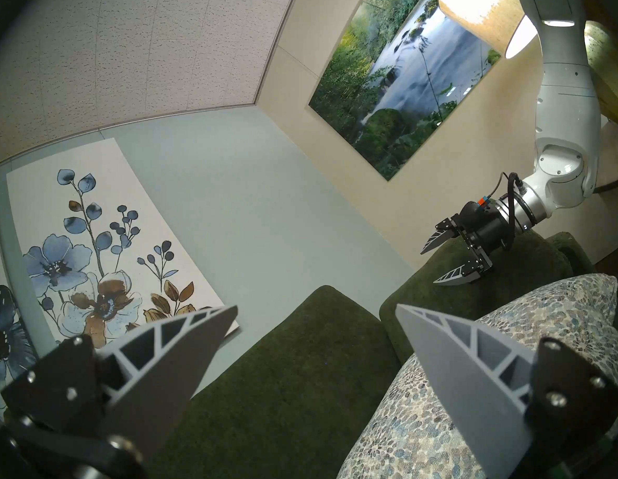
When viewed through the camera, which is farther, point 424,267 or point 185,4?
point 185,4

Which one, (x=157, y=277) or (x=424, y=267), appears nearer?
(x=424, y=267)

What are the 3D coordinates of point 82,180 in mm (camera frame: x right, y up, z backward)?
(-1068, 279, -1043)

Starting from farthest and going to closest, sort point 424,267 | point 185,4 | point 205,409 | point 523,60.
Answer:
point 185,4
point 523,60
point 424,267
point 205,409

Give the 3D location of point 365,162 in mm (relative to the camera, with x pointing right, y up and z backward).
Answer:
(387, 521, -1691)

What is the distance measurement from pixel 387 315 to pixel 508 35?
2.952 feet

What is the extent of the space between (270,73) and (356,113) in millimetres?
819

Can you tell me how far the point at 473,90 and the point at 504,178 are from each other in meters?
0.486

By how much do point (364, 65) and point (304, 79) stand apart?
1.547 ft

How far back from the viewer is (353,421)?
598 mm

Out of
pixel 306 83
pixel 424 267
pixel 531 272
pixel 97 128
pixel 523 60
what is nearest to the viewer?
pixel 531 272

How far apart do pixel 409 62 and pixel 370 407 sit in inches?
62.70

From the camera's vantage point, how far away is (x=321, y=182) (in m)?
1.889

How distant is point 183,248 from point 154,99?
102.8cm

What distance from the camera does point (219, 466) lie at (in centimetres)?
47.3

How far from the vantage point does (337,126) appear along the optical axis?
1709 mm

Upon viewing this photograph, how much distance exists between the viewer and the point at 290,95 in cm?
183.7

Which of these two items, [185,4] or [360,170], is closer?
[185,4]

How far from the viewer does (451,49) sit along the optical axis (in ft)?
3.589

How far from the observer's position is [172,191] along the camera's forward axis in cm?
127.2

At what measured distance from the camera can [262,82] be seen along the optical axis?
1951 millimetres

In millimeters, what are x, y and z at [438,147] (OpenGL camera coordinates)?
(736, 525, -1370)

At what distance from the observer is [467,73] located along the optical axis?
110.6cm
